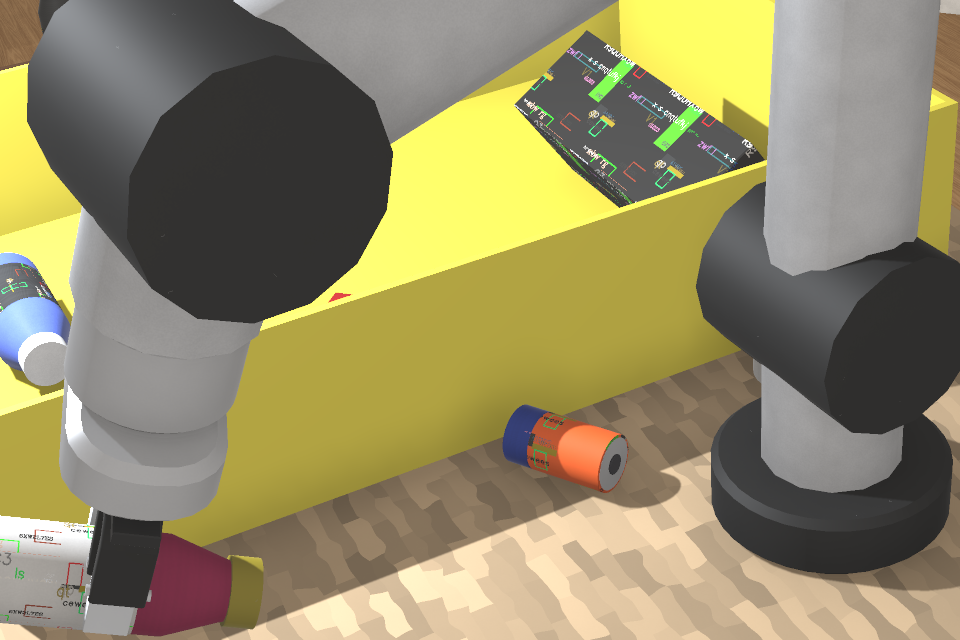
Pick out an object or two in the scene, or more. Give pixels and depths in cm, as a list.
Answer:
- battery (565, 448): 98.8 cm

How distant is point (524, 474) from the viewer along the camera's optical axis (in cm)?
101.6

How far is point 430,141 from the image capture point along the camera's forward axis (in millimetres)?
1353

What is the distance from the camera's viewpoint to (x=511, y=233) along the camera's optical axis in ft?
4.041

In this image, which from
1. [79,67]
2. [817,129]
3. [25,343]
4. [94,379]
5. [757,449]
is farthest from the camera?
[25,343]

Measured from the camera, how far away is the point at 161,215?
1.913ft

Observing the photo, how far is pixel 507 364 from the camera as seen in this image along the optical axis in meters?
1.023

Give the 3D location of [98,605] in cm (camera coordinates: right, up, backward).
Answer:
(-15.0, -11.2, -72.3)

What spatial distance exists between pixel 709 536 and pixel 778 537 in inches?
1.89

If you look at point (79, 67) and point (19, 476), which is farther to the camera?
point (19, 476)

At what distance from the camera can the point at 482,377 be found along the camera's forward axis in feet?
3.345

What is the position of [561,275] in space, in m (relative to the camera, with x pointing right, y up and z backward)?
(0.045, 0.024, -1.011)

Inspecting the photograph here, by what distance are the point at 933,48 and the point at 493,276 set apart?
0.276 metres

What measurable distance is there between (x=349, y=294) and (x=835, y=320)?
14.90 inches

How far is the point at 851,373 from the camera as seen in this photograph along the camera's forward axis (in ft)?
2.815

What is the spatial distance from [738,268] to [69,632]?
15.13 inches

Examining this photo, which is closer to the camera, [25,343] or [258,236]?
[258,236]

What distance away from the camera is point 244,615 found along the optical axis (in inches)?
30.01
